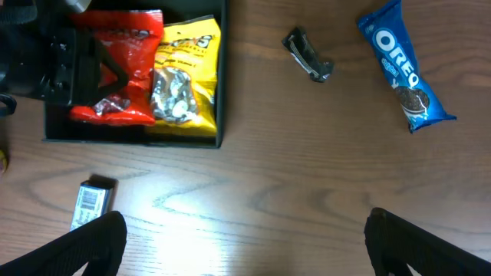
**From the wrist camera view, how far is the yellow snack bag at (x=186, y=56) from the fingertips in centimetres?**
25cm

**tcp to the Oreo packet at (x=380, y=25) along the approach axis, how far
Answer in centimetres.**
29cm

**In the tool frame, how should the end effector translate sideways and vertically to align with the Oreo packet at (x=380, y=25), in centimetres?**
18cm to the right, 7cm up

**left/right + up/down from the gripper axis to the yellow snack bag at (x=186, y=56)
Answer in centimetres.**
7cm to the left, 4cm up

